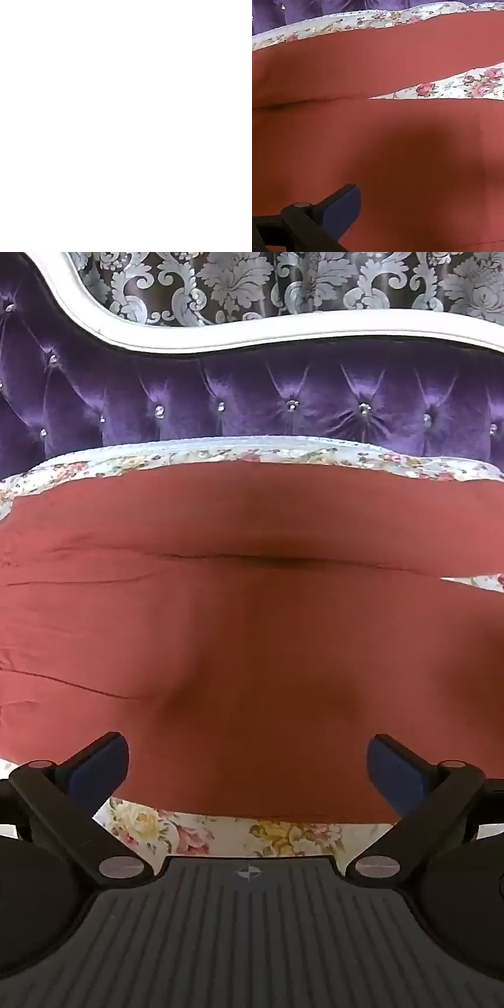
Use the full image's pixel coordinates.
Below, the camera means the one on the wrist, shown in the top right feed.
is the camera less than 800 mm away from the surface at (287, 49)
Yes.

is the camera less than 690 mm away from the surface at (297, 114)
Yes.

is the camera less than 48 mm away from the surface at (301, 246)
No.

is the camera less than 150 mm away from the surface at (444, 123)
No.

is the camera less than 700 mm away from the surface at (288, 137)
Yes.

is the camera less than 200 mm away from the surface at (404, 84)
No.

